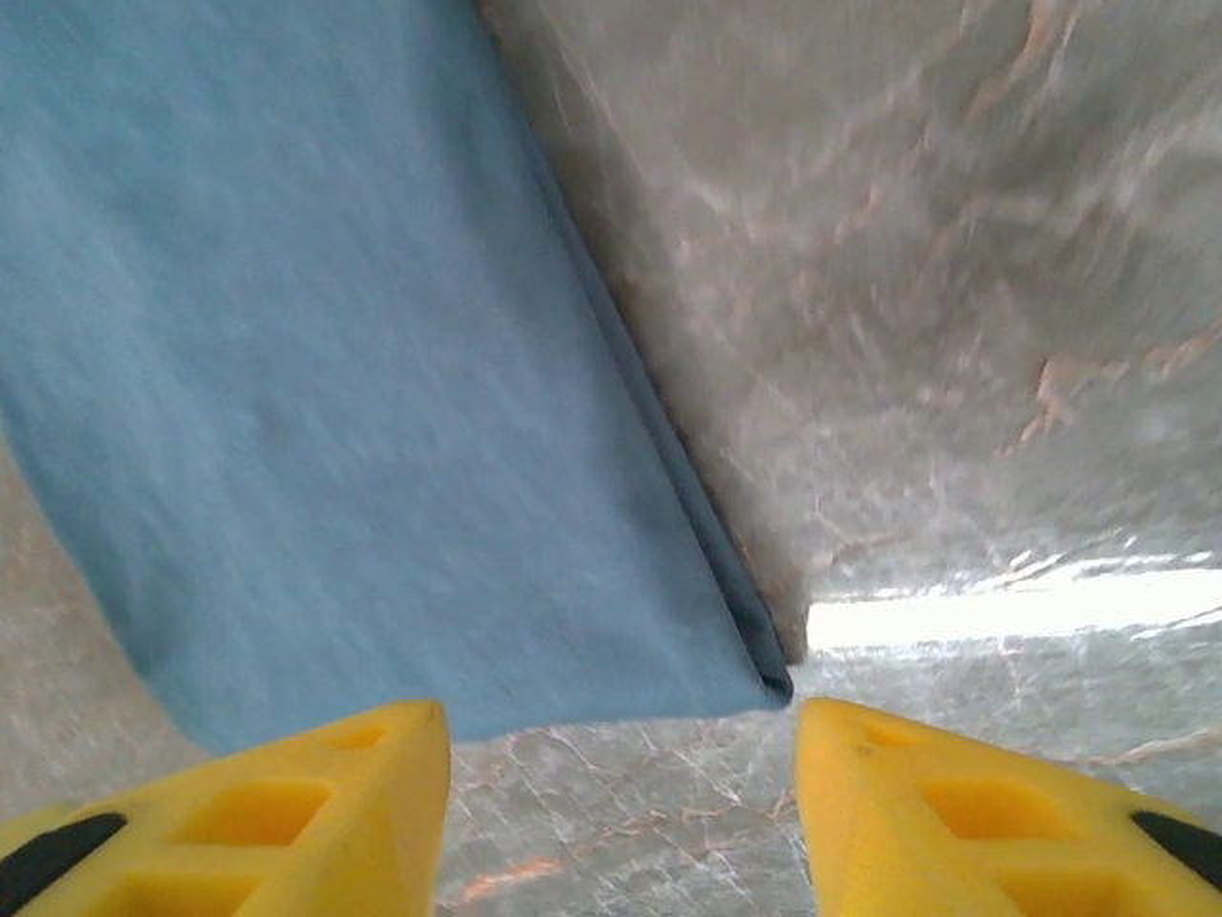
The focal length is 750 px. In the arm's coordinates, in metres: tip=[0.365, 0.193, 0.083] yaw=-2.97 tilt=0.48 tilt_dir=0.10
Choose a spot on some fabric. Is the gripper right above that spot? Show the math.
Fabric: at (350, 453)
Spot straight below the gripper: (773, 514)
Gap right in the picture ~ -0.095 m
Gap up in the picture ~ 0.000 m
Picture right, in the arm's axes = (cos(yaw), sin(yaw)) = (cos(-2.97), sin(-2.97)) = (-0.985, -0.171)
Picture up, in the arm's axes = (-sin(yaw), cos(yaw)) = (0.171, -0.985)
Move = gap right * picture right + gap up * picture up = -0.095 * (-0.985, -0.171) + 0.000 * (0.171, -0.985) = (0.094, 0.016) m
New position = tip + move = (0.365, 0.193) + (0.094, 0.016) = (0.459, 0.209) m
Distance to move = sqrt(0.094**2 + 0.016**2) = 0.095 m
Lined up (within 0.02 m)? 0.095 >= 0.02, so no
